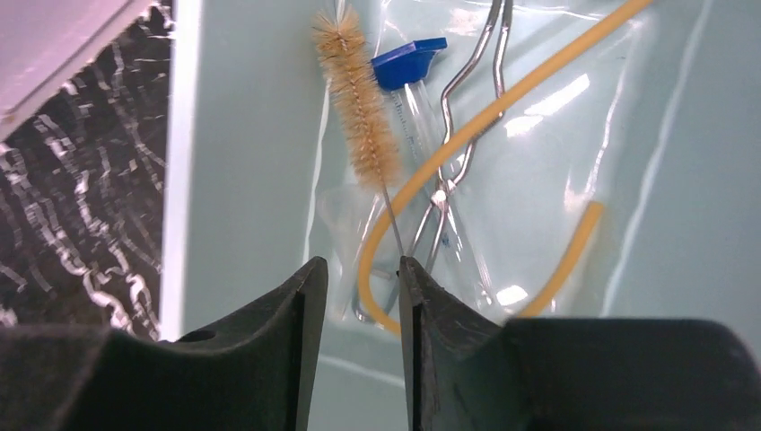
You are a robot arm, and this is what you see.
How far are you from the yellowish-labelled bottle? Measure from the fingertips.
No yellowish-labelled bottle in this image.
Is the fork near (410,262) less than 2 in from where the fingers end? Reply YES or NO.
Fork not found.
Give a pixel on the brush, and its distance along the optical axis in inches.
(359,99), 8 in
